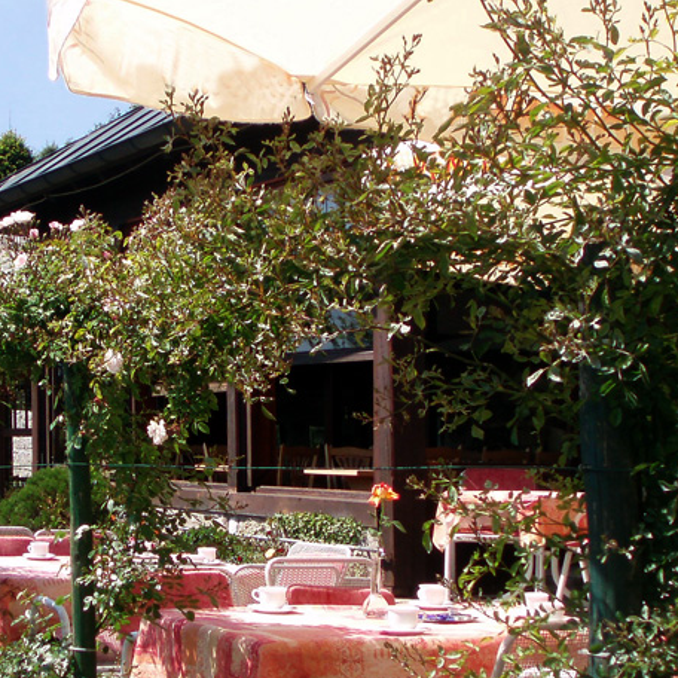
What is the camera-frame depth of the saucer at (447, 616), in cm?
389.8
